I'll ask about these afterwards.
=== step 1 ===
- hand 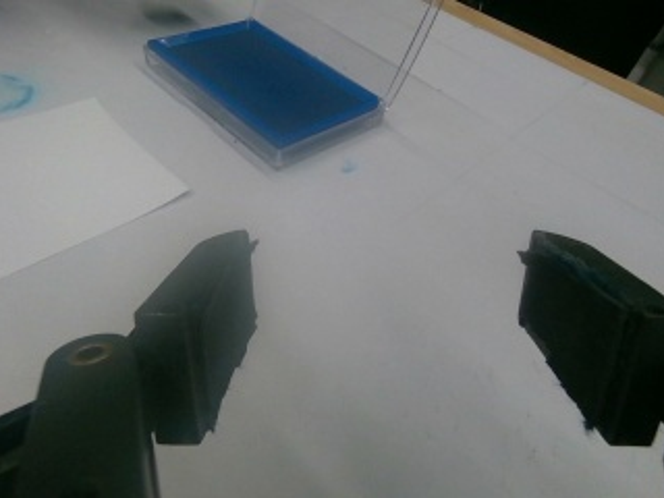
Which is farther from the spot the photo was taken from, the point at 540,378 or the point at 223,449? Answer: The point at 540,378.
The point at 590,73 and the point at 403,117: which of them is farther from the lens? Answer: The point at 590,73.
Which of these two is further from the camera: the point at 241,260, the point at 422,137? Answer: The point at 422,137.
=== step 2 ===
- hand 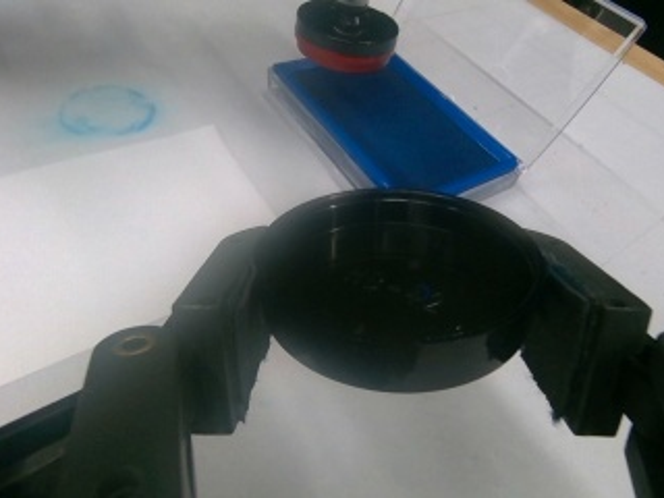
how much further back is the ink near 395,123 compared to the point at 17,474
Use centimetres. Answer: 19.2 cm.
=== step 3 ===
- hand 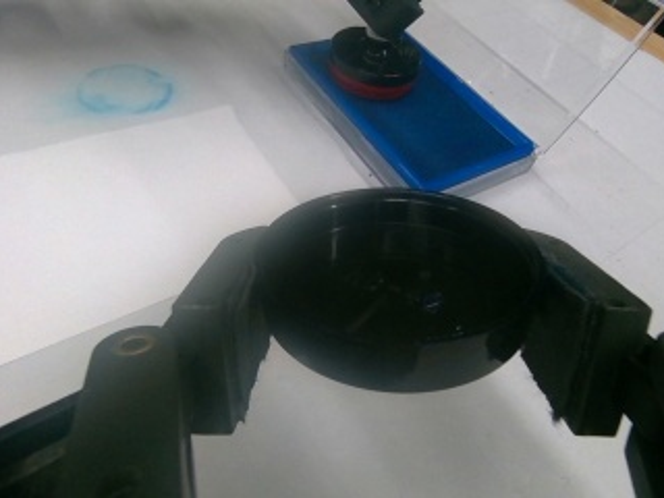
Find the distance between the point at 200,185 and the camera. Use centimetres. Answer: 21.8 cm.
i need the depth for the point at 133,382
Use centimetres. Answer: 6.2 cm.
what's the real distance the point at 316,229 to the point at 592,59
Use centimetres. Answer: 19.8 cm.
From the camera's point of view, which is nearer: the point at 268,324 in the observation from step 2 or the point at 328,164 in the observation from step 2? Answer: The point at 268,324 in the observation from step 2.
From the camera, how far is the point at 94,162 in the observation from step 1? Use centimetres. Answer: 23.4 cm.
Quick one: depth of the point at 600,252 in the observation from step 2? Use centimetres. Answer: 23.2 cm.
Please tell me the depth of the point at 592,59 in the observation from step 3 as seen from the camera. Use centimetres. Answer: 22.5 cm.
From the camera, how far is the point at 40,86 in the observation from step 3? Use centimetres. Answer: 24.7 cm.
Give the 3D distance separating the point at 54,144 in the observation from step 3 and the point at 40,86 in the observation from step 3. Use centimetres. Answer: 4.9 cm.
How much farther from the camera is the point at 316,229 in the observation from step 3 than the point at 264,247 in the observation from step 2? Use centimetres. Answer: 2.1 cm.
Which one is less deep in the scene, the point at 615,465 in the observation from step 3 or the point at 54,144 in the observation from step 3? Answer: The point at 615,465 in the observation from step 3.
